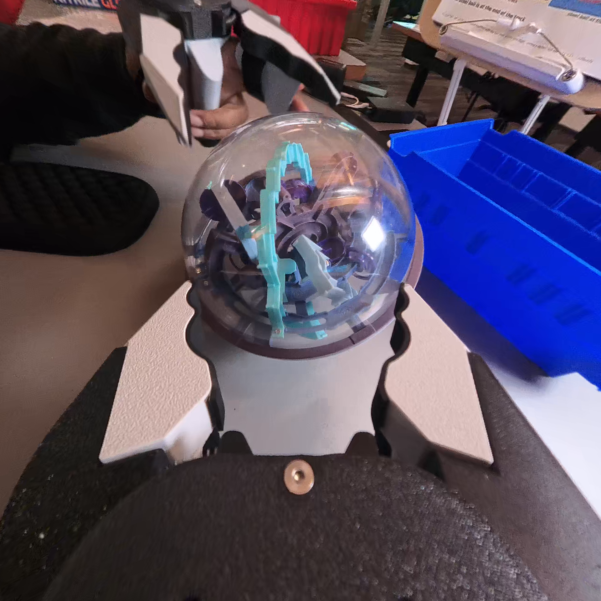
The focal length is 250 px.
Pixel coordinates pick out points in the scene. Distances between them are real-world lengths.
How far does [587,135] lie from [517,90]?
0.393 meters

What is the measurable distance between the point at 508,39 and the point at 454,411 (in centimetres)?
51.8

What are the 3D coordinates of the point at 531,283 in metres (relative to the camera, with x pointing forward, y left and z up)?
(0.219, -0.200, 0.015)

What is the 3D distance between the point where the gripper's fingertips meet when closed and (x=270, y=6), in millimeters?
768

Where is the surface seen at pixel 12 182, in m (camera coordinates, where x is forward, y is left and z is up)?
(0.269, 0.308, 0.126)

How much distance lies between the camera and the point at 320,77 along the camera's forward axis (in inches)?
8.12

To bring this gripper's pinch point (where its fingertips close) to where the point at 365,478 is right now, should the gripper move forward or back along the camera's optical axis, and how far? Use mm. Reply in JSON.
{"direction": "back", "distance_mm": 103}

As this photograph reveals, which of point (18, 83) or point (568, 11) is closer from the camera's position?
point (18, 83)

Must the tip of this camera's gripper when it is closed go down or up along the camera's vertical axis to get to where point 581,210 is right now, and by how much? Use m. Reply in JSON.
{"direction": "up", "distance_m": 0.097}

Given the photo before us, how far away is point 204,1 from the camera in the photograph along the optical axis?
0.192 m

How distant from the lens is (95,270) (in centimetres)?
24.3

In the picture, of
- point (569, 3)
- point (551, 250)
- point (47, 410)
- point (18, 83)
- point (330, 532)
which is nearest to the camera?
point (330, 532)

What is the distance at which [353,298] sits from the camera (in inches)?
4.98

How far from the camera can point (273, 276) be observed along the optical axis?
0.109 metres

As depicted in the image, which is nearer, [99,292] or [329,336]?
[329,336]

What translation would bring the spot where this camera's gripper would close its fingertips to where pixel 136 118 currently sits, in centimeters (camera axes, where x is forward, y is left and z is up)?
(14.3, 19.2, 19.9)

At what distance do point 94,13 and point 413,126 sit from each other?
2.685 feet

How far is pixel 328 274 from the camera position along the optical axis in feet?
0.376

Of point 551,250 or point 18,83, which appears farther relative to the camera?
point 18,83

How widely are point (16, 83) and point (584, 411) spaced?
63.1 cm

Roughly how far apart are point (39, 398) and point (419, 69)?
2747mm

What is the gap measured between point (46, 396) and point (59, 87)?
0.305m

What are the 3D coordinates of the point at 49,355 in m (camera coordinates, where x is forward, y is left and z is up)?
(0.194, 0.193, -0.042)

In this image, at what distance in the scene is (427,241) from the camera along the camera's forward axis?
11.41 inches

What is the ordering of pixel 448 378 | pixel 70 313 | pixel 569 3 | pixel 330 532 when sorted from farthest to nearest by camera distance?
pixel 569 3, pixel 70 313, pixel 448 378, pixel 330 532

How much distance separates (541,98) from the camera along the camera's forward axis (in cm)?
34.3

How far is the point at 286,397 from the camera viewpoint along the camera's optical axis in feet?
0.655
